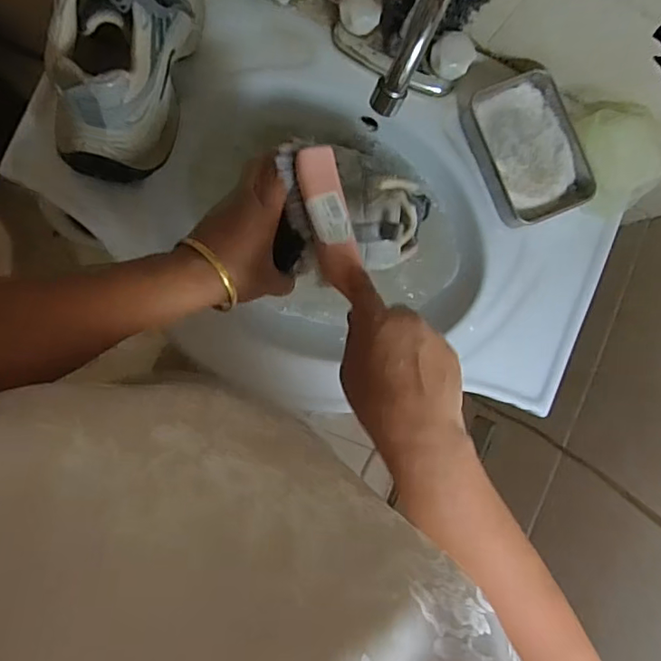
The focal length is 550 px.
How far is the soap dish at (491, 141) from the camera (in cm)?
57.2
